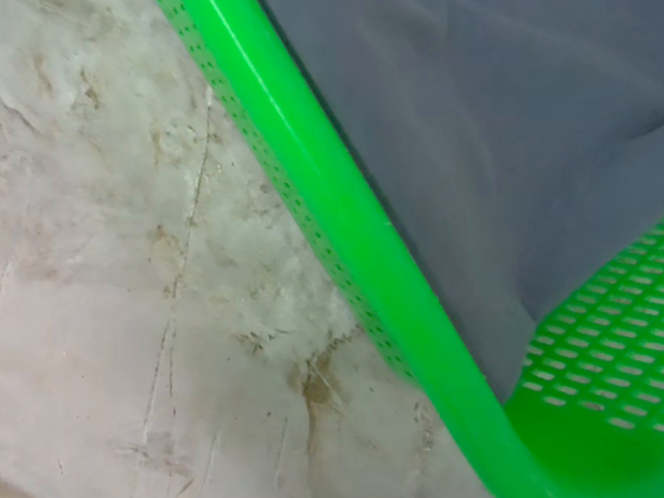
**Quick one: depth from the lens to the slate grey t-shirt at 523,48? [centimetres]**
Roughly 22.6 cm

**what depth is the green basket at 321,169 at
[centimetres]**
Roughly 14.6 cm

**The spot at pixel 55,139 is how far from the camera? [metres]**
Roughly 0.200 m

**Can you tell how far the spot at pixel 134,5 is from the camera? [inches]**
Roughly 8.7 in

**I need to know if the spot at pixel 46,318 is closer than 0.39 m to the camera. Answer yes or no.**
Yes

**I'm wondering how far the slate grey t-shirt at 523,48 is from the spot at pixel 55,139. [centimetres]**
Roughly 17.8 cm

